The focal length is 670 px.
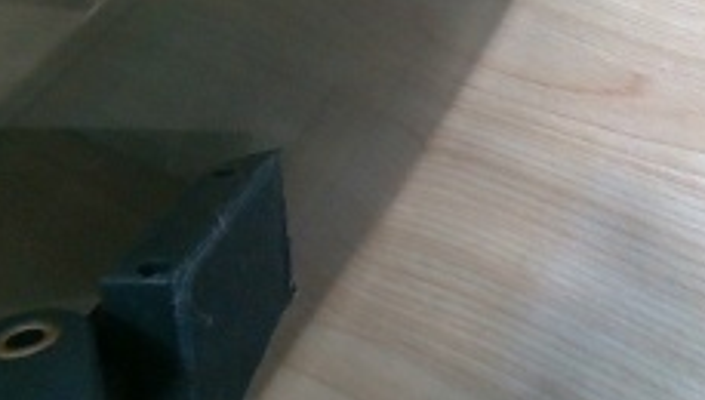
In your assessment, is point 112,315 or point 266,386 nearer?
point 112,315

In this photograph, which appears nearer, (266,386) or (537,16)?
(266,386)

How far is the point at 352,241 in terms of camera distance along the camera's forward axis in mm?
164

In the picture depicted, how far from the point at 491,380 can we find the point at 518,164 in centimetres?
5.5

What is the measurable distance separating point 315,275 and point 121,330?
9.2cm

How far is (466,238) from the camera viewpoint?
158 millimetres

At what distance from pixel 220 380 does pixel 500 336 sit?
0.08m

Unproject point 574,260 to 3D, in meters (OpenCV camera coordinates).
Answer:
(0.051, 0.014, 0.149)

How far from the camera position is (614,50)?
17.7 centimetres

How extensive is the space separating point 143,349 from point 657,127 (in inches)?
5.42

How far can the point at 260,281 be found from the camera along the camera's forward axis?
0.299ft

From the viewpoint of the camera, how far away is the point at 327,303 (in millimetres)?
158

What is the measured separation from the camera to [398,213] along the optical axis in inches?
6.52

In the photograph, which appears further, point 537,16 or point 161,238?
point 537,16

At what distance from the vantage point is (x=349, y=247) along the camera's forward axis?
0.16 metres

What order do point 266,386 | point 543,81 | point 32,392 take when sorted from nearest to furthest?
point 32,392 < point 266,386 < point 543,81

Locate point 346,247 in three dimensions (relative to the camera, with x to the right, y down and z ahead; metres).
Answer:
(-0.001, 0.011, 0.164)

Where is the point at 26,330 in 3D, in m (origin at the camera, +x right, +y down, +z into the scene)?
(-0.031, 0.013, 0.070)

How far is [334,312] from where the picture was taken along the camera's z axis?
6.16 inches

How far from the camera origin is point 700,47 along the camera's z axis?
0.562ft

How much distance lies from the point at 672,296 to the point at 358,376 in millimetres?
71

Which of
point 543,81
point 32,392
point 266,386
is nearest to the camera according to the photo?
point 32,392

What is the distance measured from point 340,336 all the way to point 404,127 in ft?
0.19
